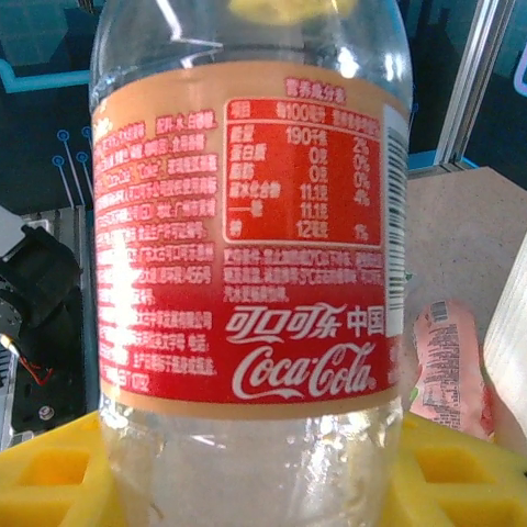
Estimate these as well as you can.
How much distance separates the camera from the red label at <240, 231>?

55 mm

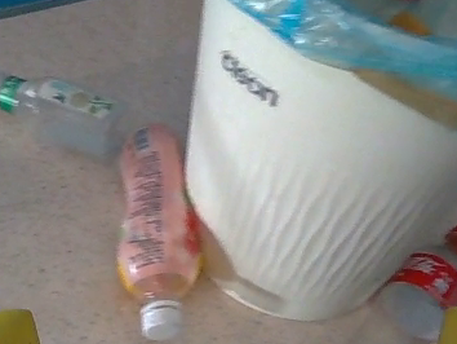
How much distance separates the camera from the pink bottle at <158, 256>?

397 mm

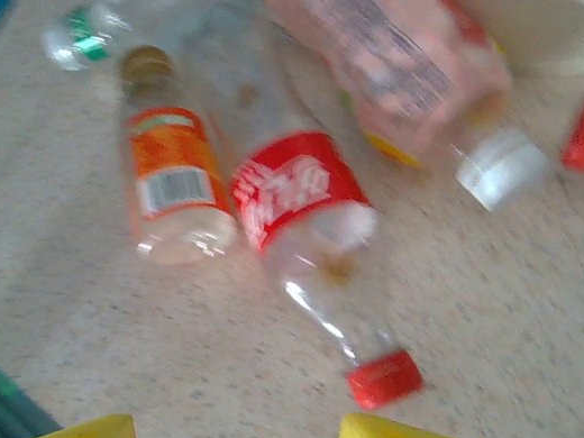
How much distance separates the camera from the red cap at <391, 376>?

184 mm

